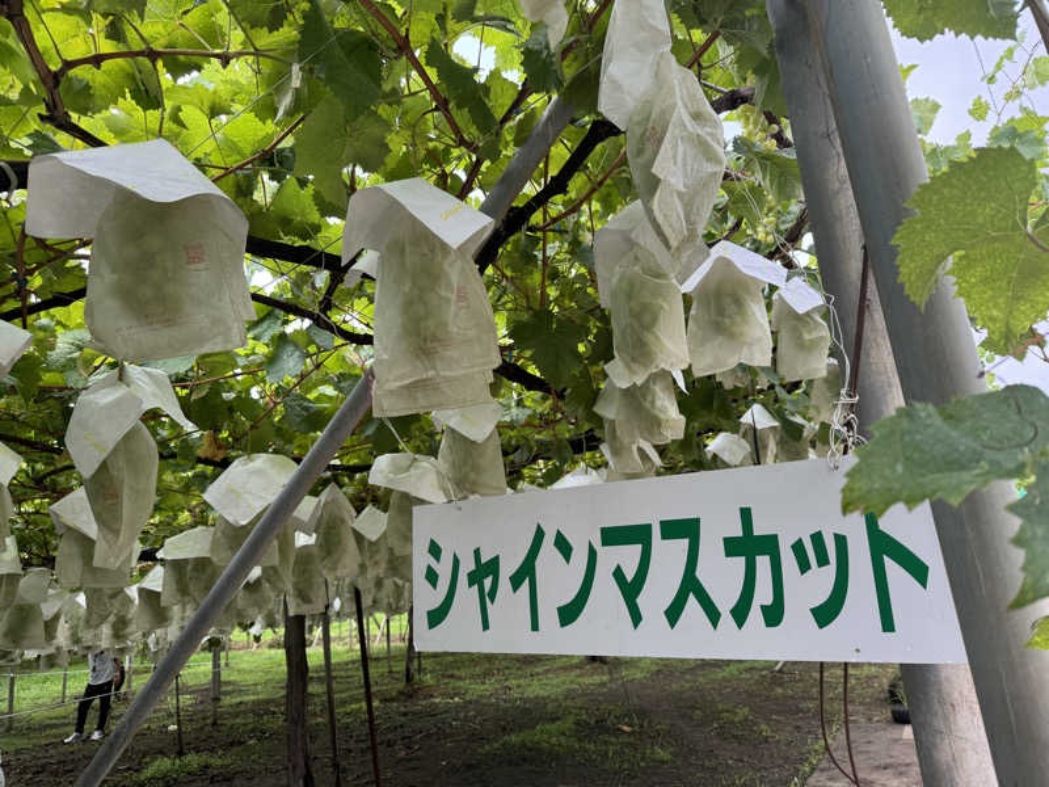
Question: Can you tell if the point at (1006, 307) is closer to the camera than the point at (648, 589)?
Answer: Yes.

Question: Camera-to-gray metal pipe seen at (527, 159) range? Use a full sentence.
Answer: Along the camera's viewing axis, the gray metal pipe seen at (527, 159) is 7.5 ft out.

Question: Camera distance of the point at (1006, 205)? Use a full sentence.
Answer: Relative to the camera, the point at (1006, 205) sits at a depth of 3.8 ft.

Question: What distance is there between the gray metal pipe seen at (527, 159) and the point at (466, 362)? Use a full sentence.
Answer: The estimated distance from the point at (466, 362) to the gray metal pipe seen at (527, 159) is 1.7 ft.

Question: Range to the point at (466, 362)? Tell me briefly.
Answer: The point at (466, 362) sits 6.9 ft from the camera.

